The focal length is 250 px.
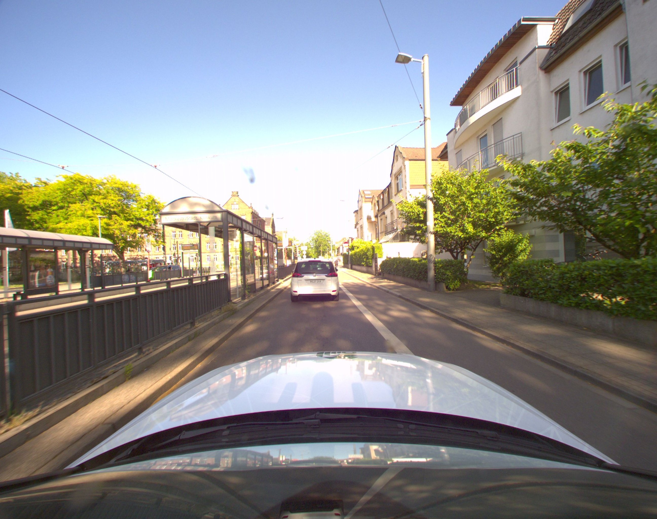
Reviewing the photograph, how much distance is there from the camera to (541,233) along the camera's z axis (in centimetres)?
997

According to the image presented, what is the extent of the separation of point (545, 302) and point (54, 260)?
67.9 feet

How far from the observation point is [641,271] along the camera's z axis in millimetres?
3670

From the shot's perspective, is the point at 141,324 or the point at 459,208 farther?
the point at 459,208

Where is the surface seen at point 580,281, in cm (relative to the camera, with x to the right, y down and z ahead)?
(461, 43, 458)

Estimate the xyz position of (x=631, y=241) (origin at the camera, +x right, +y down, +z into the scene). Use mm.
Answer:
(5683, -302, 4682)

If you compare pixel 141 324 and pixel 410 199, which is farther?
pixel 410 199

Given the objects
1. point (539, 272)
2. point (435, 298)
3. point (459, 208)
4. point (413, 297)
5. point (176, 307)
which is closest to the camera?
point (176, 307)

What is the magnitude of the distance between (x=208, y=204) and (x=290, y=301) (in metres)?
4.22

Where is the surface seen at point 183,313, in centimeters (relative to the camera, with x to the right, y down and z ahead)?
(-276, 102, 455)

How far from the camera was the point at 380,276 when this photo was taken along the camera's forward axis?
1921 centimetres

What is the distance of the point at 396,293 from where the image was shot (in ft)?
33.9

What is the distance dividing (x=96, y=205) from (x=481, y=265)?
129ft

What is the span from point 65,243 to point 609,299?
1939 centimetres

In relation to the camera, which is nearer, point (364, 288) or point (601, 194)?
point (601, 194)

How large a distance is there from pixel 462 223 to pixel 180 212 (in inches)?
396

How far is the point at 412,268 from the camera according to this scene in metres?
12.3

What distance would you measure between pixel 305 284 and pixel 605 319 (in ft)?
23.2

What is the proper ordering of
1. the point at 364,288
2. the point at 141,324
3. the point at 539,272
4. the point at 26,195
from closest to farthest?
1. the point at 141,324
2. the point at 539,272
3. the point at 364,288
4. the point at 26,195

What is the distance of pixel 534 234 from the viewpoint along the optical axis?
10283mm

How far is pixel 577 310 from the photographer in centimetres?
467

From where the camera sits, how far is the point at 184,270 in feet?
84.2

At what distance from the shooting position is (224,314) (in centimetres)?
603
